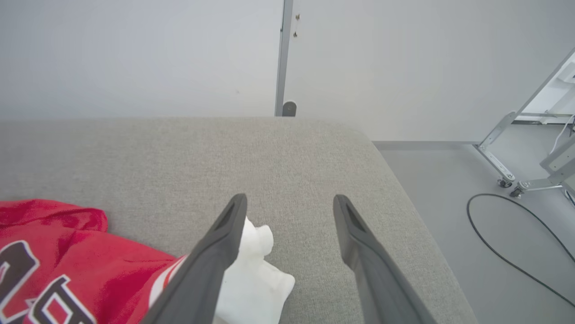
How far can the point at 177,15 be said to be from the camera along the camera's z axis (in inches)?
16.90

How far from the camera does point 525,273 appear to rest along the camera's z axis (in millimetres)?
639

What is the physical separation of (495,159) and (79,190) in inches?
52.31

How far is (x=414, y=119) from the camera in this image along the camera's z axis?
79.8cm

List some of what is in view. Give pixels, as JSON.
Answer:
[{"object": "black cable", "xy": [502, 258]}]

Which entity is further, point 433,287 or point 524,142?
point 524,142

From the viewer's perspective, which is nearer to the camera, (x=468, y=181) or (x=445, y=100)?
(x=445, y=100)

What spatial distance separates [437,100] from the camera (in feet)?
2.458

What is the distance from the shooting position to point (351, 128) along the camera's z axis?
460 millimetres

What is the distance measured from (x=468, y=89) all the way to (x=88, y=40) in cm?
106.8

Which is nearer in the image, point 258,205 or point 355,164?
point 258,205

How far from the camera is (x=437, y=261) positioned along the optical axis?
0.273m

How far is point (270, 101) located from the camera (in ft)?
1.978

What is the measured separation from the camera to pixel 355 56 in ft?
1.980

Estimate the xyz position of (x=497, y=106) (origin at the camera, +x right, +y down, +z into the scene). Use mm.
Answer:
(801, -273, 812)

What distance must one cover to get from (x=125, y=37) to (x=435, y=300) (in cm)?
68.0

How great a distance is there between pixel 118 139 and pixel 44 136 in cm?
11.2

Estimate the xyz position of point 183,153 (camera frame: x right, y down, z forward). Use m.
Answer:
(-0.150, -0.036, 0.317)
